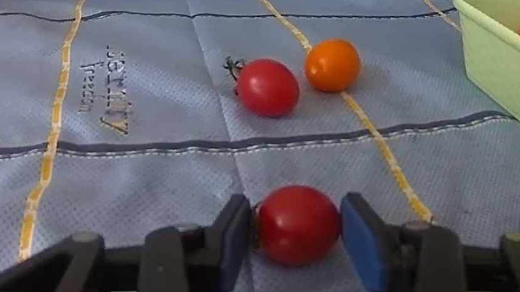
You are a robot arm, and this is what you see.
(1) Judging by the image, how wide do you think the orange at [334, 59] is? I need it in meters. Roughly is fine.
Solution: 0.03 m
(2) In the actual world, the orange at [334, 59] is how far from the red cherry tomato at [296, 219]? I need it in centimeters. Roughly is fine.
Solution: 13 cm
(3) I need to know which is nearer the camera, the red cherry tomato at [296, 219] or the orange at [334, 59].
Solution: the red cherry tomato
